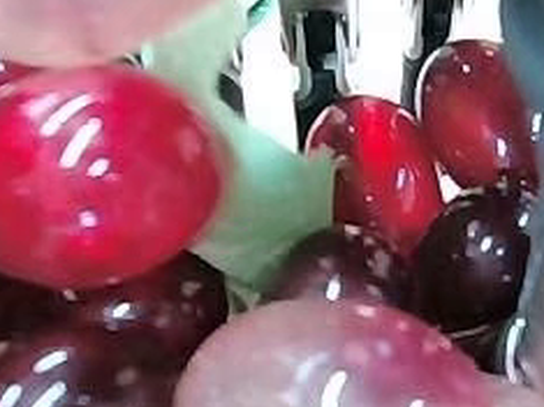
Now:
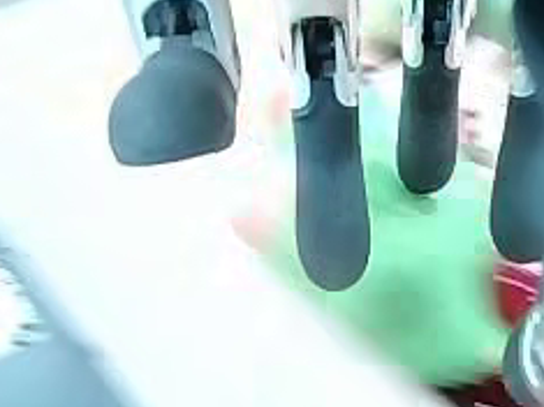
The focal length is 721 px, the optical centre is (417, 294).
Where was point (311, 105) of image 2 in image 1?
moved
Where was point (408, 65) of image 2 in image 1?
moved
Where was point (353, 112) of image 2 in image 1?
moved
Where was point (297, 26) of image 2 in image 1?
moved
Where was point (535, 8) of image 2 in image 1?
on the gripper
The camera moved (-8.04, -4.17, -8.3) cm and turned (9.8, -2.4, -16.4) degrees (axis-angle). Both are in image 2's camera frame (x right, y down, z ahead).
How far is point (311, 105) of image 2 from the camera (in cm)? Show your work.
In image 1: it moved, so can't triangulate
Estimated depth ≈ 14.5 cm
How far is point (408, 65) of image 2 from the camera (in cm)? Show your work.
In image 1: it moved, so can't triangulate
Estimated depth ≈ 16.6 cm
